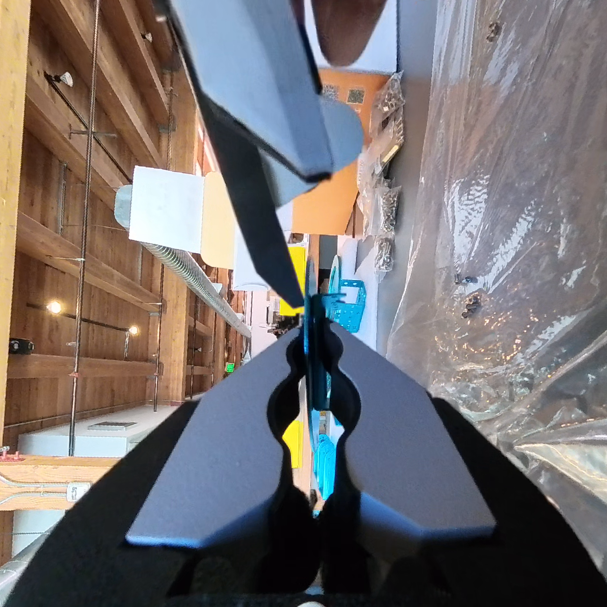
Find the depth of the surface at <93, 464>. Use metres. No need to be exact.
Approximately 2.45 meters.

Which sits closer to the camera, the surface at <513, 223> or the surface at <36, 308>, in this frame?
The surface at <513, 223>.

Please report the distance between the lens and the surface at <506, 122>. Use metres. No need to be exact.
Approximately 0.17 meters.

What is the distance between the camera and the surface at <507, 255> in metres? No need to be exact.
Approximately 0.16 meters.

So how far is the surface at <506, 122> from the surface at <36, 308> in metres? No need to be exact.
Approximately 4.96 meters.

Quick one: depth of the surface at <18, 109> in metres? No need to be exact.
Approximately 3.04 meters.

